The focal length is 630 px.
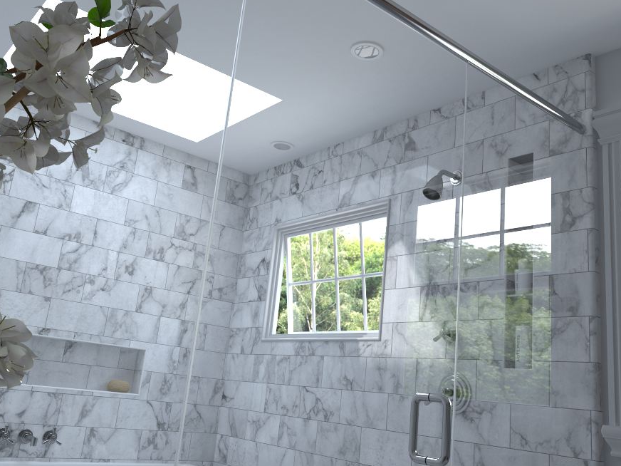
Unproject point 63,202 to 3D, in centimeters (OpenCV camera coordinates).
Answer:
(-216, -27, 555)

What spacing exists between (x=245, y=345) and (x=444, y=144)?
259cm

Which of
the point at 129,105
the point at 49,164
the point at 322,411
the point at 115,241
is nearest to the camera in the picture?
the point at 49,164

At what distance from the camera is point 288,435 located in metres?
4.66

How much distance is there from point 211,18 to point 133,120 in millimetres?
1252

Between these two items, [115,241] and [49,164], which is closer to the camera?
[49,164]

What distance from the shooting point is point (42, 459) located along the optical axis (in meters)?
4.50

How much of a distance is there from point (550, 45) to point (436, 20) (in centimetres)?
48

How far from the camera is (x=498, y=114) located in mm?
6047

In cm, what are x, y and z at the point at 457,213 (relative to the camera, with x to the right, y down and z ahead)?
(128, -17, 548)

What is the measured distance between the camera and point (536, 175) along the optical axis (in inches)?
226

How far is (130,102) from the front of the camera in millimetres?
6036

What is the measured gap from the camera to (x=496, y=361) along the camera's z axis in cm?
467

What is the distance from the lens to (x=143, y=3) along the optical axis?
765 millimetres

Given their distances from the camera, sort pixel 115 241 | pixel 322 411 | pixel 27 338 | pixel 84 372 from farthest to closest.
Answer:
pixel 115 241 → pixel 84 372 → pixel 322 411 → pixel 27 338

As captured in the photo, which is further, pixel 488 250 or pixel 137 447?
pixel 488 250

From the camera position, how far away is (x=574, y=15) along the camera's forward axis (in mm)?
2274

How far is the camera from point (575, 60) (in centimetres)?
254

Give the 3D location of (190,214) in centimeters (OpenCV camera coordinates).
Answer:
(-114, -18, 600)

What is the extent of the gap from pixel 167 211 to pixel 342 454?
2.78 m

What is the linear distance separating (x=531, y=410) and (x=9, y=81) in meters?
4.51

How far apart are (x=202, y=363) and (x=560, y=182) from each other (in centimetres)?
359

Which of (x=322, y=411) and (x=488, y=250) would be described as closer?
(x=322, y=411)
